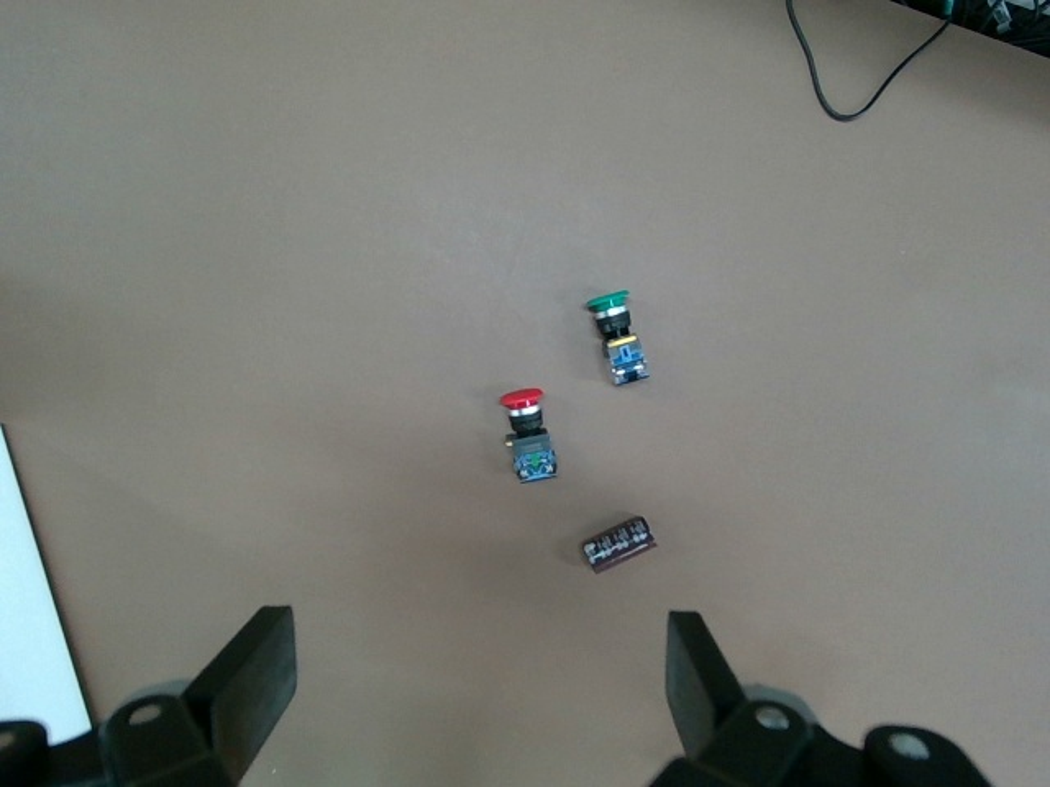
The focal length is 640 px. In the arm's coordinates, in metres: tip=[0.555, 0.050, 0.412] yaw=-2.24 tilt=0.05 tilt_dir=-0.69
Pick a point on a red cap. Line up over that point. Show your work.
Red cap: at (527, 397)
Spot straight below the gripper: (512, 435)
Error right in the picture ~ 0.014 m
Error up in the picture ~ 0.034 m
Picture right, in the arm's axes = (cos(yaw), sin(yaw)) = (cos(-2.24), sin(-2.24)) = (-0.620, -0.784)
Picture up, in the arm's axes = (-sin(yaw), cos(yaw)) = (0.784, -0.620)
Move = error right * picture right + error up * picture up = 0.014 * (-0.620, -0.784) + 0.034 * (0.784, -0.620) = (0.018, -0.032) m
Target = tip + move = (0.555, 0.050) + (0.018, -0.032) = (0.573, 0.018) m
Length of the move = sqrt(0.018**2 + (-0.032)**2) = 0.037 m
Lined up already (within 0.02 m)? 0.037 >= 0.02, so no
